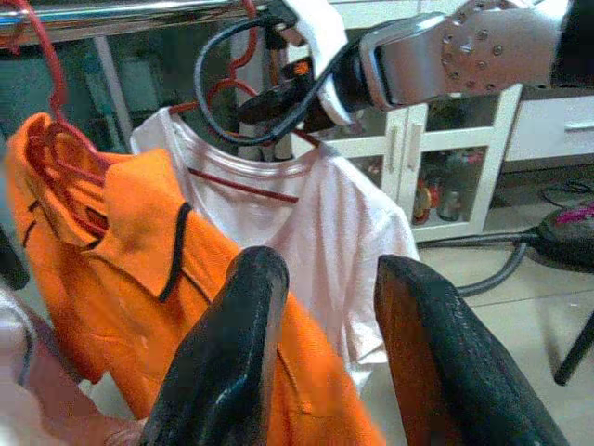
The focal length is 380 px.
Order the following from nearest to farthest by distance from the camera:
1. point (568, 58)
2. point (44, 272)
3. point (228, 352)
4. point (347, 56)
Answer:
point (228, 352) < point (568, 58) < point (347, 56) < point (44, 272)

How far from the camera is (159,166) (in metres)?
0.241

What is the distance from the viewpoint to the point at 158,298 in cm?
26.1

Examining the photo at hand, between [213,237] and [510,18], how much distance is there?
0.208 m

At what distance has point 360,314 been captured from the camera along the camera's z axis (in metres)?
0.416

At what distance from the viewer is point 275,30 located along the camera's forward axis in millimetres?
291

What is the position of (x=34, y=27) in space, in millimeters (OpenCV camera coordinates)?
(-150, -110, 214)

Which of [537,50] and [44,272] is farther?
[44,272]

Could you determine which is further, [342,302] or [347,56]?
[342,302]

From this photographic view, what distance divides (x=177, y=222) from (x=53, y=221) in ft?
0.492

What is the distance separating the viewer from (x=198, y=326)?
70mm

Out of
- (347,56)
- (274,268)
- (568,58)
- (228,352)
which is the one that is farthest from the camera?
(347,56)

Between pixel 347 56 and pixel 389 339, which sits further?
pixel 347 56

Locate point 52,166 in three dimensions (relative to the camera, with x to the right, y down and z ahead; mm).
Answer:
(-193, -43, 295)

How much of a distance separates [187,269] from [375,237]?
0.187m

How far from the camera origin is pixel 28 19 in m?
0.212

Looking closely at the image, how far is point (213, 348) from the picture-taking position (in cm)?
6.3

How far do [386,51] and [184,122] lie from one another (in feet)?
0.815

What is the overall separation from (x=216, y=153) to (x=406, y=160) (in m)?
0.857

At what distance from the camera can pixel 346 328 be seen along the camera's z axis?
43.3cm

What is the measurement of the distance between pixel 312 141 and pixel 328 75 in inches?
3.18

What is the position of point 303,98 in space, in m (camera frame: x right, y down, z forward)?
(0.003, -0.096, 0.295)

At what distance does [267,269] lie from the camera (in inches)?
3.26
